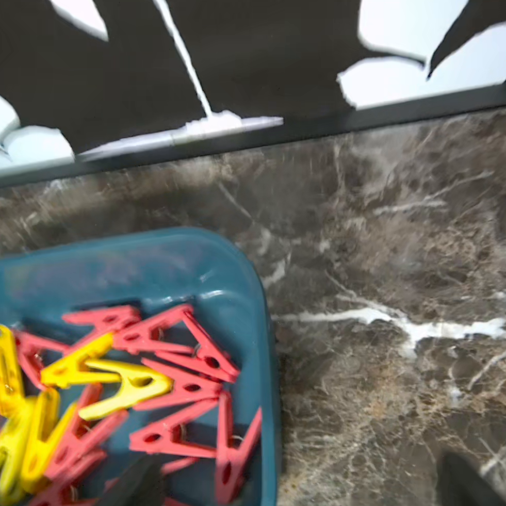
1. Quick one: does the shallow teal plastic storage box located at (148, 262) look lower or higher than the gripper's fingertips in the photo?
In the photo, the shallow teal plastic storage box located at (148, 262) appears higher than the gripper's fingertips.
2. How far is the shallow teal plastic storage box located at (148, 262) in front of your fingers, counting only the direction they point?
134 mm forward.
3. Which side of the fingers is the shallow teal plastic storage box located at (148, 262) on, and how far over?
Just about 94 mm left.
